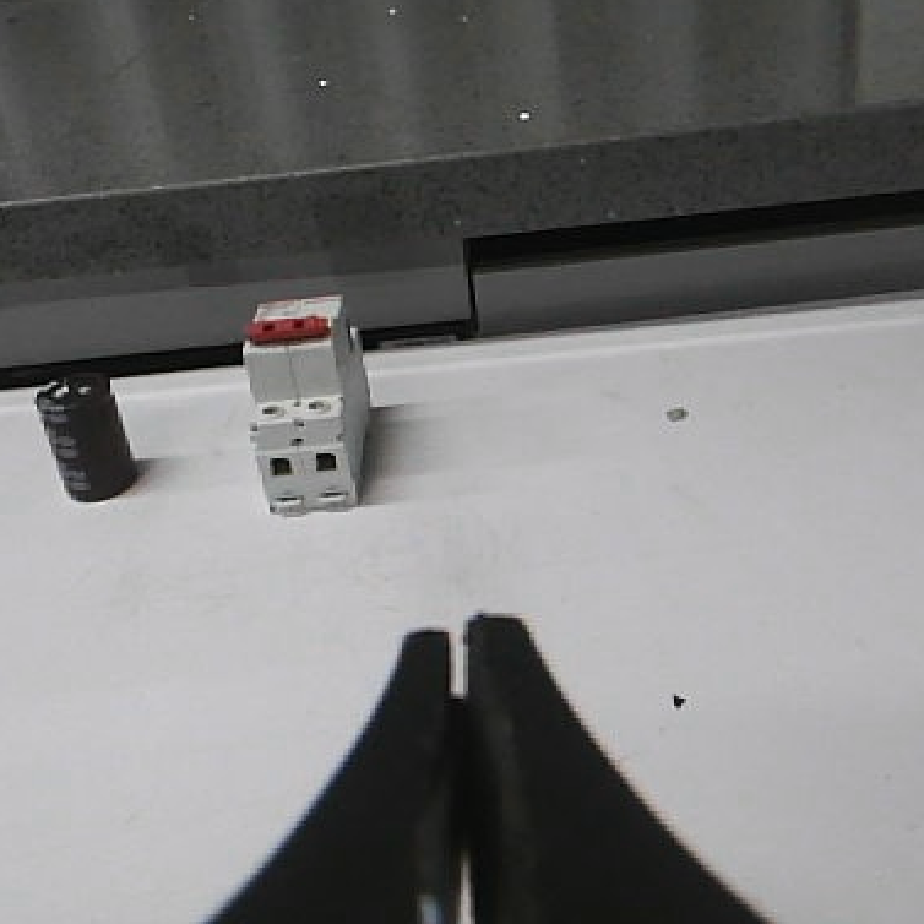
Depth reading at the black cylinder? Give it in centimeters. Answer in JSON. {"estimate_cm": 47.4}
What left-right shift would put the TCP in line with the black cylinder? Give it in centimeters. Answer in JSON. Positive means right. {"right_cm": -15.3}
